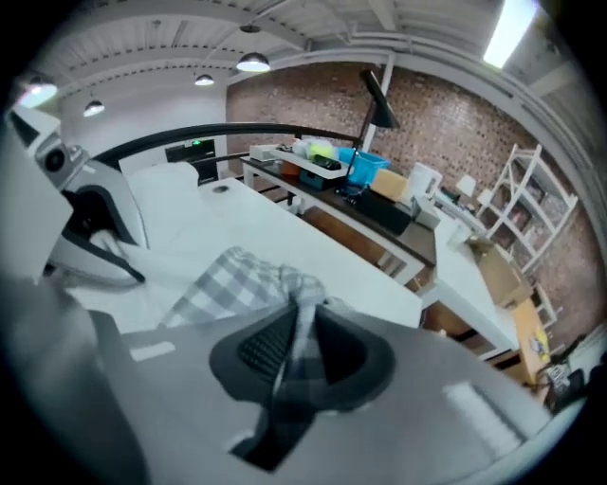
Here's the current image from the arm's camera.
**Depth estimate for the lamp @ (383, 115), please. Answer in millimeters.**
424 mm

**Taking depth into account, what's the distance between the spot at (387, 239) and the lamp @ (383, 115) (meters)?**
0.497 m

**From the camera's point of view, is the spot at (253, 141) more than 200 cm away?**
yes

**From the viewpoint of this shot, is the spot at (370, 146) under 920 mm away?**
no

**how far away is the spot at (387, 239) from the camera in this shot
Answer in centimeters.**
47.3 cm

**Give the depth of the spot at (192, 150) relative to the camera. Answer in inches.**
170.9 in

